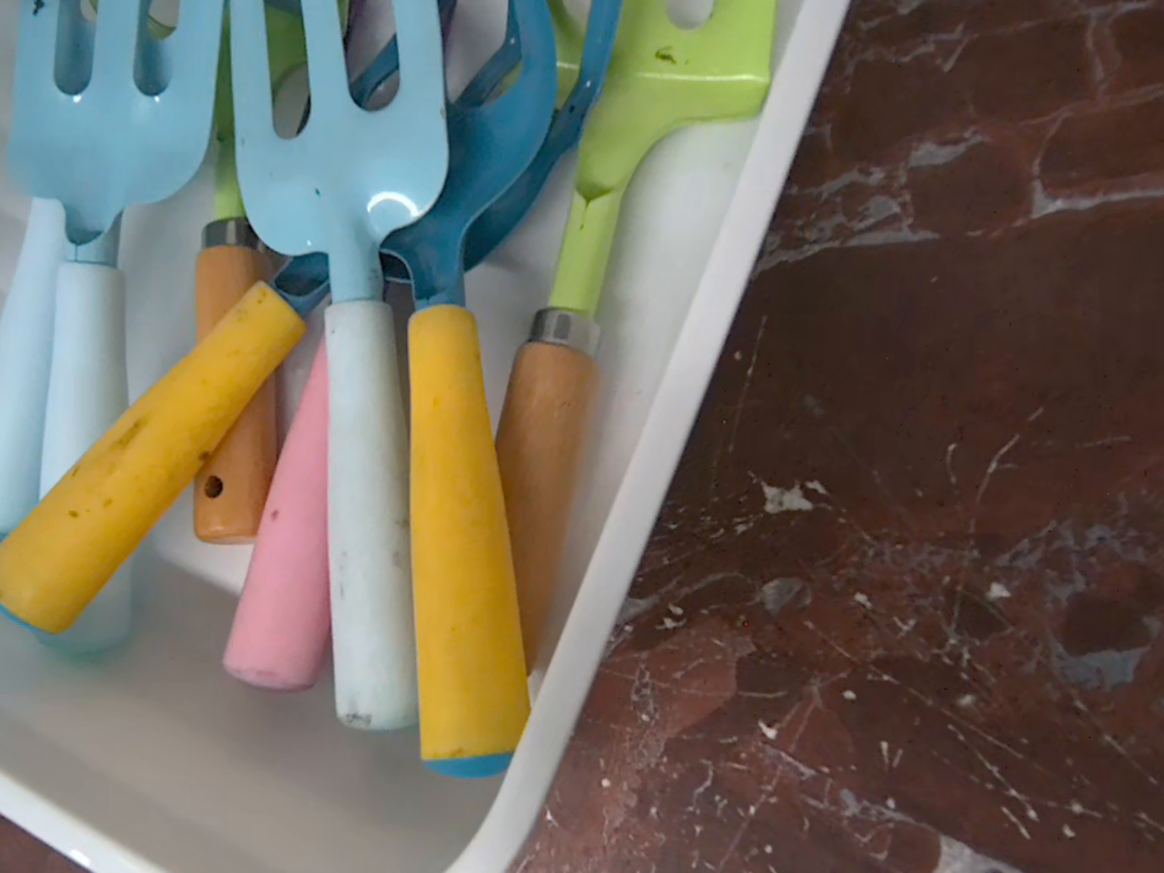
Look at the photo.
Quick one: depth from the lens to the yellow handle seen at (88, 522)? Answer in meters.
0.206 m

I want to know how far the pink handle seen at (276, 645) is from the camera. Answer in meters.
0.216 m

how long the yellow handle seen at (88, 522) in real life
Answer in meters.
0.099 m

